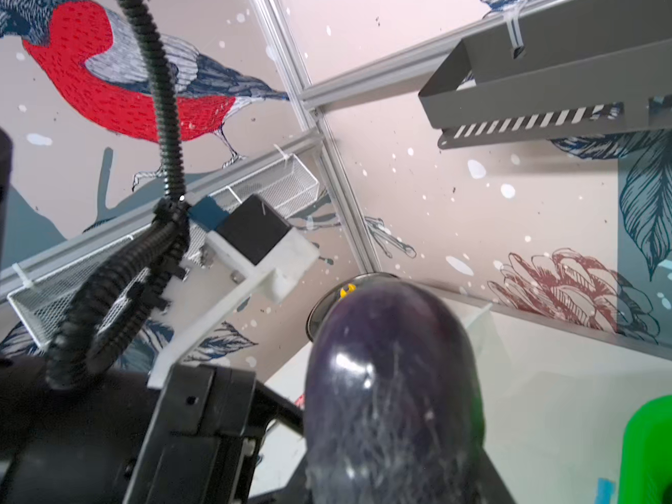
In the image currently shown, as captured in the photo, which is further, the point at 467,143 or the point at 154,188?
the point at 154,188

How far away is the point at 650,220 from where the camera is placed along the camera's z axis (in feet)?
1.225

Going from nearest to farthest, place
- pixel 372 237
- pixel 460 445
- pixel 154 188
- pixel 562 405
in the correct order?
pixel 460 445, pixel 562 405, pixel 154 188, pixel 372 237

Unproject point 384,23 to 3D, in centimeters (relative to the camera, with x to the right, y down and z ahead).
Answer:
(7.9, -32.9, 53.2)

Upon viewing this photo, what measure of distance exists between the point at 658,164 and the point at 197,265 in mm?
481

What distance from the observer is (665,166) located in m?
0.339

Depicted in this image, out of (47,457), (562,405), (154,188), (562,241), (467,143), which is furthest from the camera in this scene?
(154,188)

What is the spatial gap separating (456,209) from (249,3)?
52.1cm

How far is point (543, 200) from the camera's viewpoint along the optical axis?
0.471 metres

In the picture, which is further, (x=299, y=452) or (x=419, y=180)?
(x=419, y=180)

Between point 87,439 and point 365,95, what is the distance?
0.618 meters

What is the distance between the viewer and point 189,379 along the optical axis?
12.2 centimetres

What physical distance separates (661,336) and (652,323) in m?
0.020

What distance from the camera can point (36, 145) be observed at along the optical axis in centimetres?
55.4

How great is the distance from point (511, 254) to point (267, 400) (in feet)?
1.734

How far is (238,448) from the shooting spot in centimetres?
14.2

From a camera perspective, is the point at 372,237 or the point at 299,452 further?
the point at 372,237

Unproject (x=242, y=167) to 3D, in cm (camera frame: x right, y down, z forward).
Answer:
(-15.9, -14.1, 66.0)

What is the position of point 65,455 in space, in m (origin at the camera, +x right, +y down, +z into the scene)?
(-0.083, 0.060, 0.124)

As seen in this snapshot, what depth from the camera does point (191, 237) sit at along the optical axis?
7.24 inches

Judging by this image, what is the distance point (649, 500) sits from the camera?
0.789 feet

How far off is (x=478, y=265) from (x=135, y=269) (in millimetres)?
601

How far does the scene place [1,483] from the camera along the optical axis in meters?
0.117
